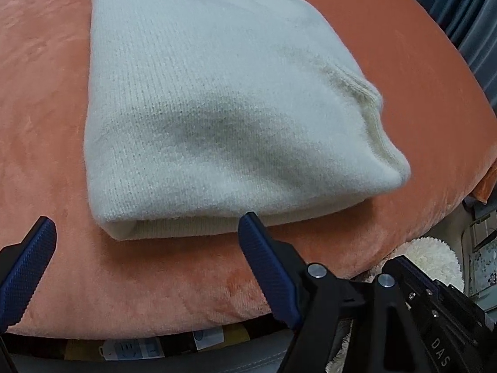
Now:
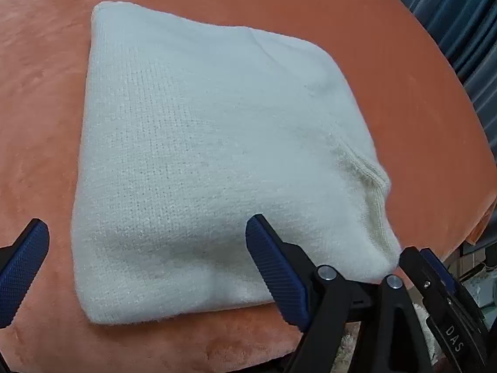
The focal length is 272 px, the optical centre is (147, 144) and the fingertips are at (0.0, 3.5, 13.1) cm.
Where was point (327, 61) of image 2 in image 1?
[307, 5]
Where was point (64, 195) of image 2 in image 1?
[71, 138]
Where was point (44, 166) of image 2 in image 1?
[50, 116]
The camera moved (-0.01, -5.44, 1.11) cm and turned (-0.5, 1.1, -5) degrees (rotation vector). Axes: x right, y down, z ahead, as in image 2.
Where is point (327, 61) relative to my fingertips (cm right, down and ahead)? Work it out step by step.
Same point in image 1: (307, 5)
Lens distortion: too large to triangulate
Depth by eye: about 21.5 cm
Right of the camera: about 17.7 cm
Down from the camera: about -8.1 cm
From the fingertips = (right, down, depth) - fingertips = (17.7, -8.1, 21.5) - (0.0, 3.5, 13.1) = (17.7, -11.6, 8.4) cm
Between the fingers? no
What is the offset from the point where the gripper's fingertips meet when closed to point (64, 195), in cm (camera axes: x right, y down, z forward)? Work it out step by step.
Same point in image 1: (71, 138)
Lens distortion: small
Corrected for the turn = (71, 138) rotated by (0.5, -1.1, 5) degrees = (66, 129)
Disparity in y = 129 - 195 = -66 px
Pixels from centre = 129 - 144 = -15 px
Depth = (focal length * move down - pixels from centre * move ahead) / disparity = (272 * (-5.44) - (-15) * 1.11) / (-66) = (-1479.68 - (-16.65)) / (-66) = -1463.03 / (-66) = 22.2 cm
Right of the camera: about -7.0 cm
Down from the camera: about 4.4 cm
From the fingertips = (right, down, depth) - fingertips = (-7.0, 4.4, 22.2) - (0.0, 3.5, 13.1) = (-7.0, 0.9, 9.1) cm
Between the fingers? no
